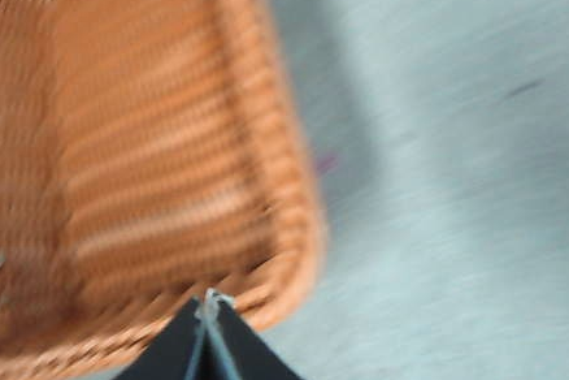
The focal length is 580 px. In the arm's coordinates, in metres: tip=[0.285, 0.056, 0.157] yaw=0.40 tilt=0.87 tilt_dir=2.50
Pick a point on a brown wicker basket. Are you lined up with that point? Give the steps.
Brown wicker basket: pixel (131, 172)
Going straight down, the gripper lands at: (382, 360)
Error right in the image ≈ -0.124 m
Error up in the image ≈ 0.103 m
Image right, in the arm's axes = (cos(yaw), sin(yaw)) = (cos(0.40), sin(0.40)) = (0.921, 0.389)
Image up, in the arm's axes = (-sin(yaw), cos(yaw)) = (-0.389, 0.921)
Move = error right × image right + error up × image up = -0.124 × (0.921, 0.389) + 0.103 × (-0.389, 0.921) = (-0.154, 0.047) m
New position = tip + move = (0.285, 0.056) + (-0.154, 0.047) = (0.131, 0.103) m
Length of the move = √((-0.154)² + 0.047²) = 0.161 m
Lined up (within 0.02 m)? 0.161 ≥ 0.02, so no
